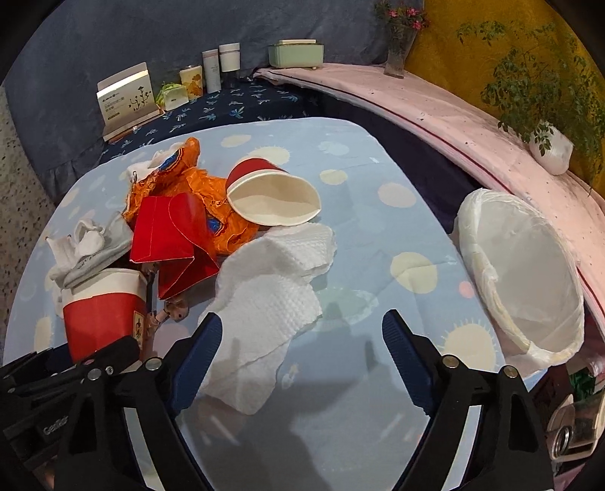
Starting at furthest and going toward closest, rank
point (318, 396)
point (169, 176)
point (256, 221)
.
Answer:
1. point (169, 176)
2. point (256, 221)
3. point (318, 396)

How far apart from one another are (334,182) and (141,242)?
0.704 feet

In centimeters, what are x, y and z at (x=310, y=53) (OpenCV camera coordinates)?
(2.2, -73.9, 62.6)

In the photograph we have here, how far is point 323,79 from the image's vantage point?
1.693 feet

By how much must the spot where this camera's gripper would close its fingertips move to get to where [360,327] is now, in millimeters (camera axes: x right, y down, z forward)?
(40, 18, 34)

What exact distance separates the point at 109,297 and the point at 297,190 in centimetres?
17.6

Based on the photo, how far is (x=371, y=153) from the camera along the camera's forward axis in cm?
32.0

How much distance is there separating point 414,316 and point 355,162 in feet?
0.722

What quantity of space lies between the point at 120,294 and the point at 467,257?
0.995ft

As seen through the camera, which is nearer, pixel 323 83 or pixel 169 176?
pixel 169 176

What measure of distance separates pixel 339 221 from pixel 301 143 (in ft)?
0.581

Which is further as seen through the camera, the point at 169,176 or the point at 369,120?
the point at 369,120

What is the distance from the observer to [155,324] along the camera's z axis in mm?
155

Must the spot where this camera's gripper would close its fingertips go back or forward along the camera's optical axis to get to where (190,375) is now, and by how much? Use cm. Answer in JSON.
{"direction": "back", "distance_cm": 5.7}

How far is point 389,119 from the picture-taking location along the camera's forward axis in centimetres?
40.7

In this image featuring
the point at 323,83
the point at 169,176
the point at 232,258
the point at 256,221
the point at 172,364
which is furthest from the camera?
the point at 323,83

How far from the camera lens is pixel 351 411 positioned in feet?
0.415

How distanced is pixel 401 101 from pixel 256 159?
39.7cm

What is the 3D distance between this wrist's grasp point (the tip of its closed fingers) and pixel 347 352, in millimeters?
50

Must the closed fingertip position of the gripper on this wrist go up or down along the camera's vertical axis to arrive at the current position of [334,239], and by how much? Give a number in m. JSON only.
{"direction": "up", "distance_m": 0.050}

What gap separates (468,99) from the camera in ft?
2.207

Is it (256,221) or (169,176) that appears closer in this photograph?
(256,221)

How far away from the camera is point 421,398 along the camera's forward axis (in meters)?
0.065

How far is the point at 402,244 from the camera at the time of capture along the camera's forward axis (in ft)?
0.692

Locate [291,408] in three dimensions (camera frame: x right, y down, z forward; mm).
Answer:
(-8, 101, 128)

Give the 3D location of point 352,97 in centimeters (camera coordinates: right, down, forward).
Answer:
(11.4, -37.2, 45.7)

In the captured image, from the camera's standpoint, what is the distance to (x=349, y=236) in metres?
0.216
